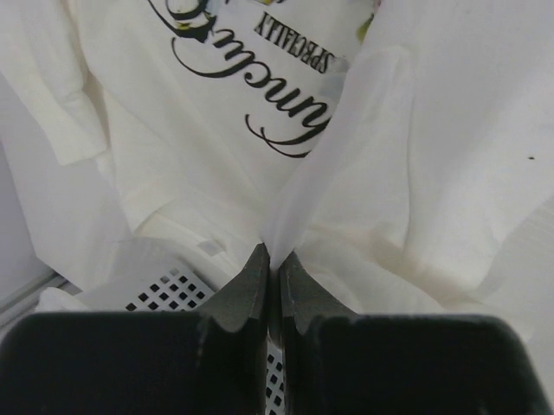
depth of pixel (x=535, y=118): 14.9 cm
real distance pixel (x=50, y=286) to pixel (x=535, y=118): 65.0 cm
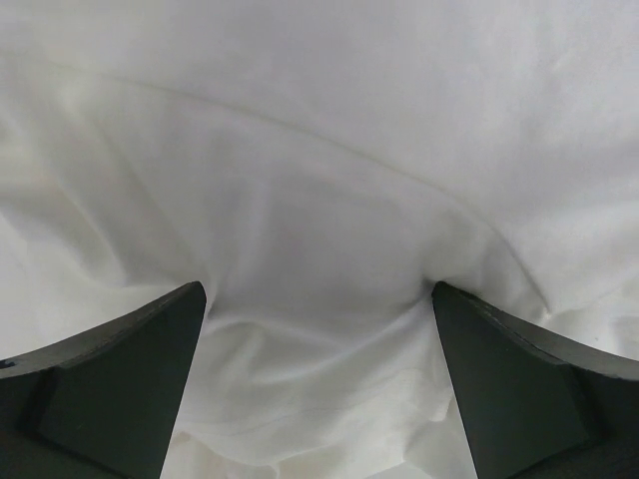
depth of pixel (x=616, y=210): 11.1 cm
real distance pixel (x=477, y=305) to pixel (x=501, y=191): 3.5 cm
